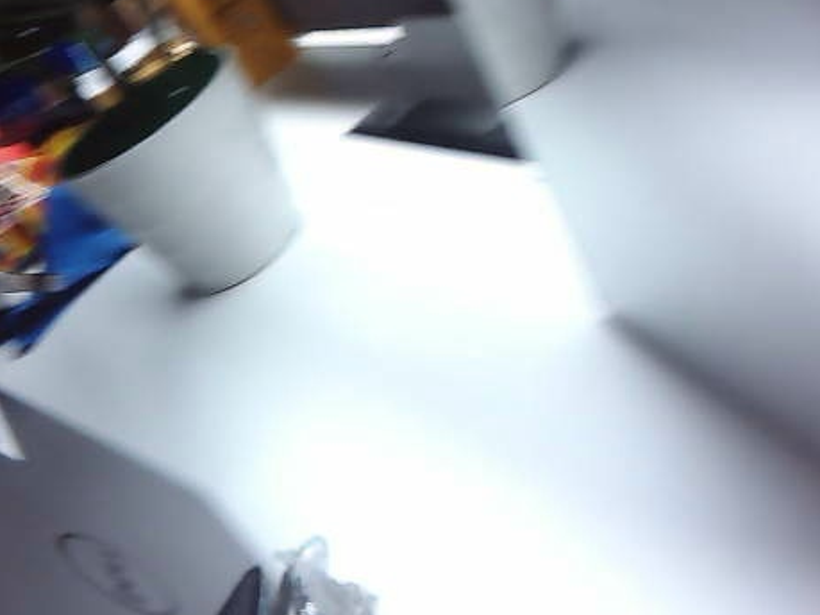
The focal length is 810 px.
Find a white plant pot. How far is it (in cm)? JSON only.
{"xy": [193, 186], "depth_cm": 53.5}
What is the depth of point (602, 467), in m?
0.329
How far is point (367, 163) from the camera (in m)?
0.673
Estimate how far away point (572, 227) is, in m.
0.463
